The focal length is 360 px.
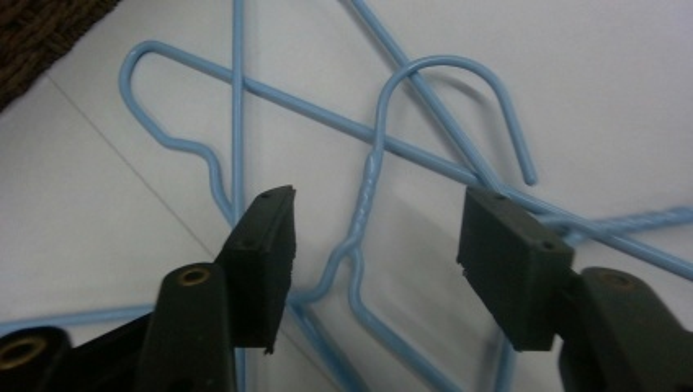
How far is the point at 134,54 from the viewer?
165mm

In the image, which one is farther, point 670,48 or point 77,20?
point 77,20

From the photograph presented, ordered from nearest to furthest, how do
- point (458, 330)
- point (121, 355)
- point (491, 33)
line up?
point (121, 355) → point (458, 330) → point (491, 33)

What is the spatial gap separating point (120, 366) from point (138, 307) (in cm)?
8.4

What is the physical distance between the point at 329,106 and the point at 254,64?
4.2 cm

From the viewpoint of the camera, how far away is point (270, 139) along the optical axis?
148 mm

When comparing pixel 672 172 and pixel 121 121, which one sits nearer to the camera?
pixel 672 172

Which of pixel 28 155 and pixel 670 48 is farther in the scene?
pixel 28 155

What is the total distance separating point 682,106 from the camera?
13.2 centimetres

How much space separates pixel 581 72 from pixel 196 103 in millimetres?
161

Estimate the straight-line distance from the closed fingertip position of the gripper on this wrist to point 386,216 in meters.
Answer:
0.02

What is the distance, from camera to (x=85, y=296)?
0.455 ft

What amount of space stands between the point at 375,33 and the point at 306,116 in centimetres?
4.9

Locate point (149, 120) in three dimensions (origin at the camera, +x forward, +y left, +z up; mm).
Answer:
(155, 86, 34)

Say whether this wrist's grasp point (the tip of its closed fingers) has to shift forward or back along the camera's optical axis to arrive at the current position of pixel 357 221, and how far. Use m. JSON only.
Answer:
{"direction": "forward", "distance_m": 0.021}

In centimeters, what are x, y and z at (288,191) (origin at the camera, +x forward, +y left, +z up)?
(9.6, 1.5, 0.1)

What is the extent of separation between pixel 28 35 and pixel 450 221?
0.20 meters

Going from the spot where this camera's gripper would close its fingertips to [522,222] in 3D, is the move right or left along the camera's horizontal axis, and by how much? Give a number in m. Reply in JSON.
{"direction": "right", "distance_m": 0.029}

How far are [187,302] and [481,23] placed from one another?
15.5 cm

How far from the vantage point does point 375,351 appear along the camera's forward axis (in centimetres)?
12.1

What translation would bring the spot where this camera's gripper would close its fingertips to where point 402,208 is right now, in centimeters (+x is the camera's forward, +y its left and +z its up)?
(2.1, -1.3, 0.4)

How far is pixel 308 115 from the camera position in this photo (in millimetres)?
148

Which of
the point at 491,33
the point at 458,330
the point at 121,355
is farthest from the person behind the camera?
the point at 491,33

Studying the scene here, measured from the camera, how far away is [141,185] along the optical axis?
0.15 metres

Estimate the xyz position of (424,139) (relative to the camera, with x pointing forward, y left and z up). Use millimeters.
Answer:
(140, -31, 22)

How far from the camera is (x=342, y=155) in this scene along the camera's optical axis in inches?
5.60

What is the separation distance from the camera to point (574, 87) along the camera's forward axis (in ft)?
0.46
